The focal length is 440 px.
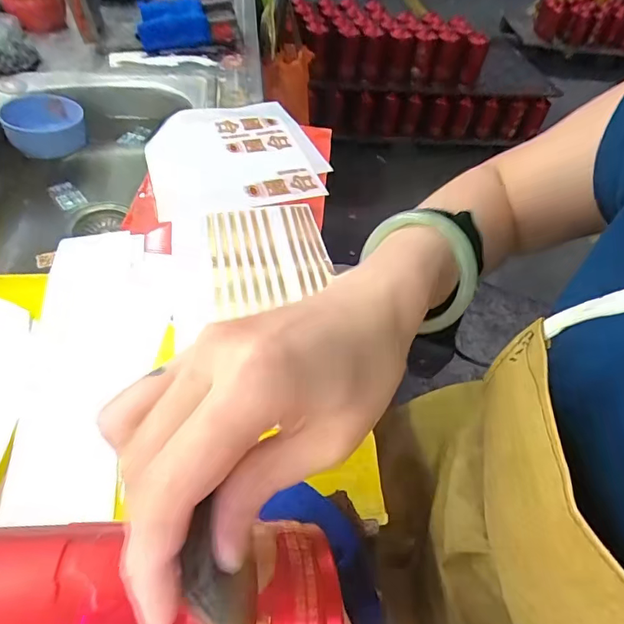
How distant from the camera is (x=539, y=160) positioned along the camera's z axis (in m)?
0.288

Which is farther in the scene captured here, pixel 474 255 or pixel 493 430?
pixel 474 255

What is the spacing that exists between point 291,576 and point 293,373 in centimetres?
10.1

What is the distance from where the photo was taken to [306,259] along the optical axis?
45.8cm

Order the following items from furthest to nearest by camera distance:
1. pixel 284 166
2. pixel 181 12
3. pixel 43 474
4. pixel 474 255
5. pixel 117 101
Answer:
pixel 181 12
pixel 117 101
pixel 284 166
pixel 43 474
pixel 474 255

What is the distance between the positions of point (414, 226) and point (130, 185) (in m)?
0.630

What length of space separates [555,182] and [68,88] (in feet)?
2.378

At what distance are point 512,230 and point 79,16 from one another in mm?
818

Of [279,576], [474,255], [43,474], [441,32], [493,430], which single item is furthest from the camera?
[441,32]

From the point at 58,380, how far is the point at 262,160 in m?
0.366

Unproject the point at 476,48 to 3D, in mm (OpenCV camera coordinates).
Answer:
(671, -1073, 1809)

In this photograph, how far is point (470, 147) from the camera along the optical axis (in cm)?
153.9

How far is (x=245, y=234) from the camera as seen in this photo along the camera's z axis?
0.483 m

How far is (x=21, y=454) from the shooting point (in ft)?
1.036

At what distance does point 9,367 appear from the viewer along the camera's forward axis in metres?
0.359

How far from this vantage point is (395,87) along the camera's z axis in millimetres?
1775

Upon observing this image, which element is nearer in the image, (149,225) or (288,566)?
(288,566)

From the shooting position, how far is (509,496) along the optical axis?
0.204m

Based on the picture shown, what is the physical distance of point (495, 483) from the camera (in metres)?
0.220

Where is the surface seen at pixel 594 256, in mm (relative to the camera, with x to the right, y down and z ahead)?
(146, -29, 231)

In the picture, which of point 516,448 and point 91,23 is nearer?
point 516,448

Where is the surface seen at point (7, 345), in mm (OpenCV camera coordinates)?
(-255, 28, 371)

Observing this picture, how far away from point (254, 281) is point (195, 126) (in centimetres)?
29.4
